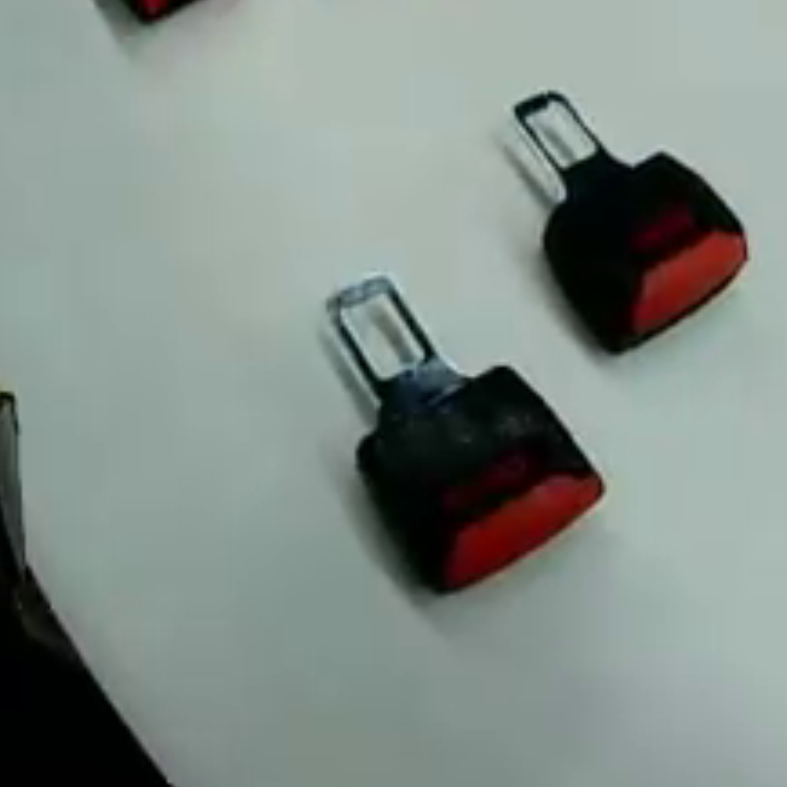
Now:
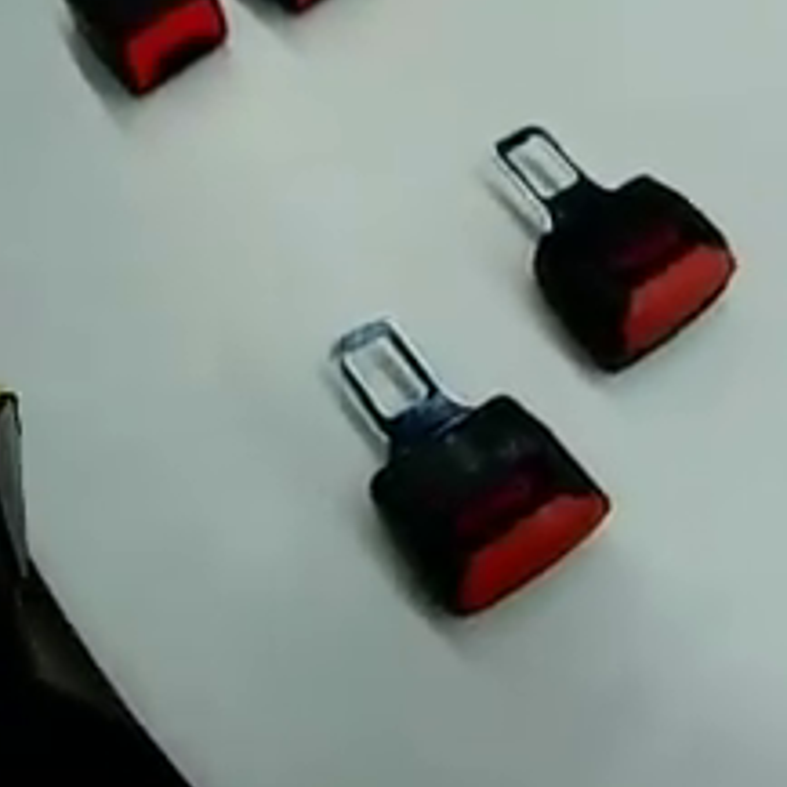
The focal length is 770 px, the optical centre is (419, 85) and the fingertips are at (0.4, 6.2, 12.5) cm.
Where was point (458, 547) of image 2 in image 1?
[445, 523]
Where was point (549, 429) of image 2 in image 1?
[548, 406]
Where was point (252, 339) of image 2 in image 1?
[248, 287]
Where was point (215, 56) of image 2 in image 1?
out of view
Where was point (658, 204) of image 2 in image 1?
[675, 185]
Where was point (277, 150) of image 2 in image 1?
[289, 93]
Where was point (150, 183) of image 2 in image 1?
[156, 117]
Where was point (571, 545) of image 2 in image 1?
[561, 526]
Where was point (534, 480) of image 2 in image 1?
[530, 458]
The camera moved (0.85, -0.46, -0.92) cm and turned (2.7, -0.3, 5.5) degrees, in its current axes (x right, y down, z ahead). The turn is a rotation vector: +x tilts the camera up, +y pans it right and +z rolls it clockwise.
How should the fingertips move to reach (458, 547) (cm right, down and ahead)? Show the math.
In image 1: (445, 523)
Lens distortion: too large to triangulate
Depth ≈ 16.8 cm
Right of the camera ≈ 1.0 cm
Down from the camera ≈ 11.6 cm
From the fingertips = (right, down, depth) - fingertips = (1.0, 11.6, 16.8) - (0.4, 6.2, 12.5) = (0.6, 5.4, 4.3) cm
Between the fingers? no
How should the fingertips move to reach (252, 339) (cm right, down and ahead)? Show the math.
In image 1: (248, 287)
Lens distortion: too large to triangulate
Depth ≈ 23.3 cm
Right of the camera ≈ -5.3 cm
Down from the camera ≈ 8.1 cm
From the fingertips = (right, down, depth) - fingertips = (-5.3, 8.1, 23.3) - (0.4, 6.2, 12.5) = (-5.7, 1.9, 10.8) cm
Between the fingers? no
